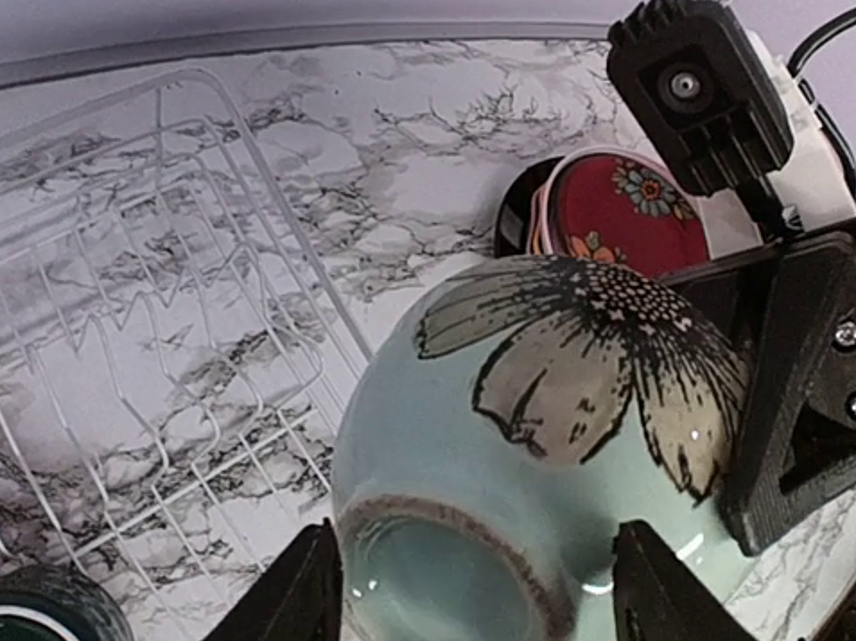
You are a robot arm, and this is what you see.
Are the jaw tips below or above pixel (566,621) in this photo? Above.
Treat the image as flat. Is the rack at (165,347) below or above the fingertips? Above.
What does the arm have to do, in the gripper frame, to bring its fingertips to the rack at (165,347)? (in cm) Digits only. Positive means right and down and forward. [-19.0, 11.2, 21.7]
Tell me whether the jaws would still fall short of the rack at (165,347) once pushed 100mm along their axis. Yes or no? Yes.
